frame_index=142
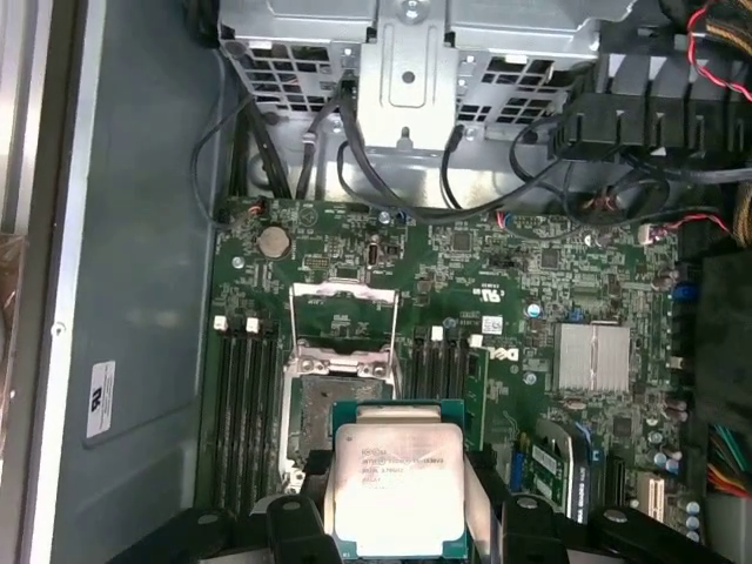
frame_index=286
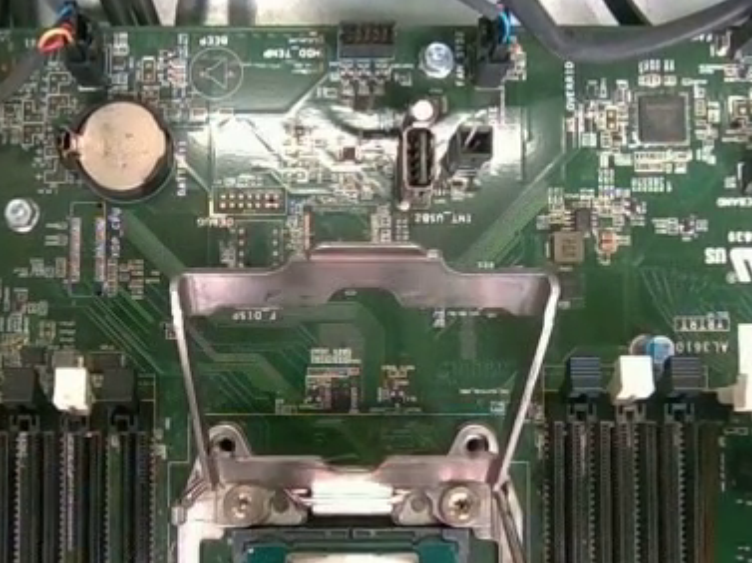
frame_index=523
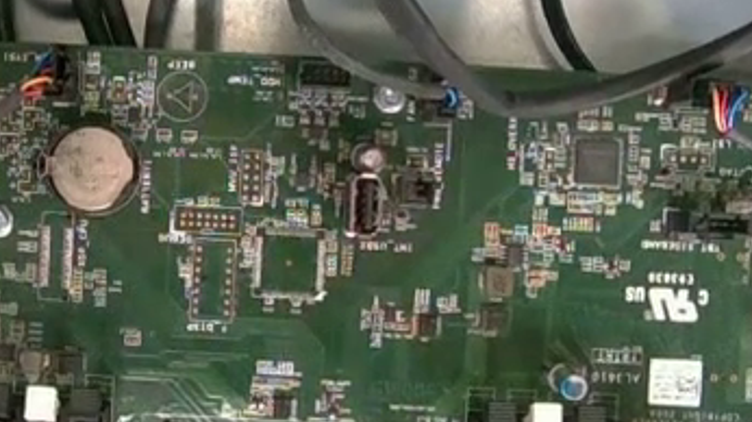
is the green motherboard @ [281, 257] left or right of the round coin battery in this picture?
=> Right
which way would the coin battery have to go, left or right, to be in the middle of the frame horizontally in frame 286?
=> Right
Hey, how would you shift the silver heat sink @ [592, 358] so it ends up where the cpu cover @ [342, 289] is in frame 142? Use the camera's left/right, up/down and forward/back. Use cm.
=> Left by 15.8cm; up by 4.3cm; forward by 1.3cm
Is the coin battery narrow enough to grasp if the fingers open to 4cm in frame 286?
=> Yep
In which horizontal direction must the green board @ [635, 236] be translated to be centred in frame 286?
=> Left
